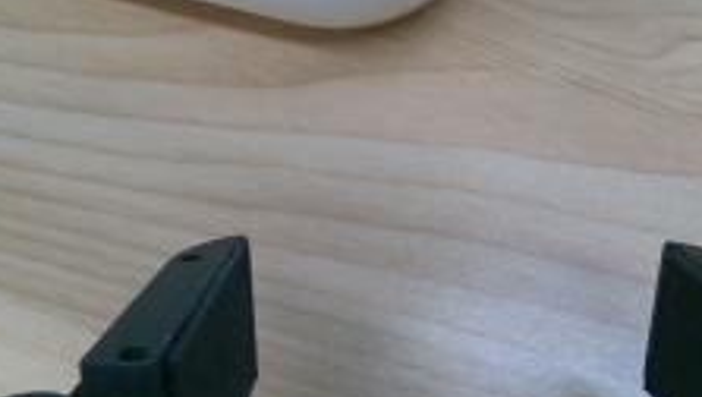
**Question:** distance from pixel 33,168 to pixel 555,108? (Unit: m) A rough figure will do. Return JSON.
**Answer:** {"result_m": 0.11}

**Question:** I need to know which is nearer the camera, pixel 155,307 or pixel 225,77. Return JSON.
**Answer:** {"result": "pixel 155,307"}

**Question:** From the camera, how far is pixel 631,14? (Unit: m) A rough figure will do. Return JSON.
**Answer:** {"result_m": 0.16}

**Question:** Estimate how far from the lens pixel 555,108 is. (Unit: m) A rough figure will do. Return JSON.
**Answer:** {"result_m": 0.15}

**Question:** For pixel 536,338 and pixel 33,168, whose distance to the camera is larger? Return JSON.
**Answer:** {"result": "pixel 33,168"}

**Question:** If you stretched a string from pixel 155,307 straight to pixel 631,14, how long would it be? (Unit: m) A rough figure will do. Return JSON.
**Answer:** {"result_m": 0.13}

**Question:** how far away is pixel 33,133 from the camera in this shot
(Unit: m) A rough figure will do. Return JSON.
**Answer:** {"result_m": 0.15}

